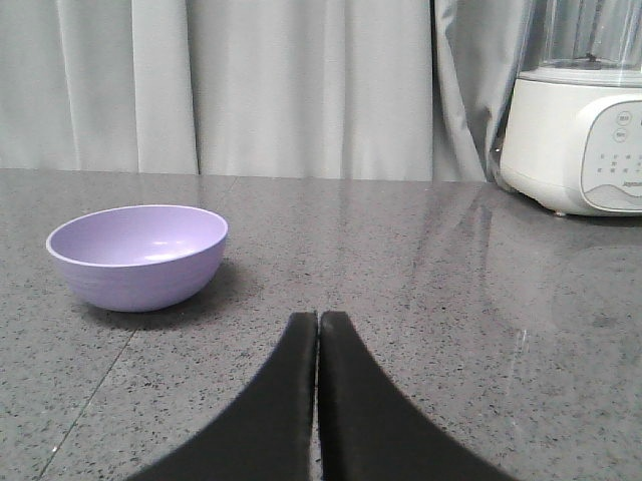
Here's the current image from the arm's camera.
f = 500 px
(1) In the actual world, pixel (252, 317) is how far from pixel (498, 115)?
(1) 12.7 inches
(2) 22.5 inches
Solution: (2) 22.5 inches
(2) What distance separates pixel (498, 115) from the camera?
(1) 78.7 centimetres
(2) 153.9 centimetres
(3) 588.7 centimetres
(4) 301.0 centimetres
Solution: (1) 78.7 centimetres
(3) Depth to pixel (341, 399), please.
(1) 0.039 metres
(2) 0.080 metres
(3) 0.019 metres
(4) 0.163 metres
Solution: (2) 0.080 metres
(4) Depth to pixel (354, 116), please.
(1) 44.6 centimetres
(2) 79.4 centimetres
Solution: (2) 79.4 centimetres
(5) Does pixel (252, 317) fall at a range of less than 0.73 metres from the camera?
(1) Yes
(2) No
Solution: (1) Yes
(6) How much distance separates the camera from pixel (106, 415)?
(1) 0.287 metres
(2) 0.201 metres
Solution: (1) 0.287 metres
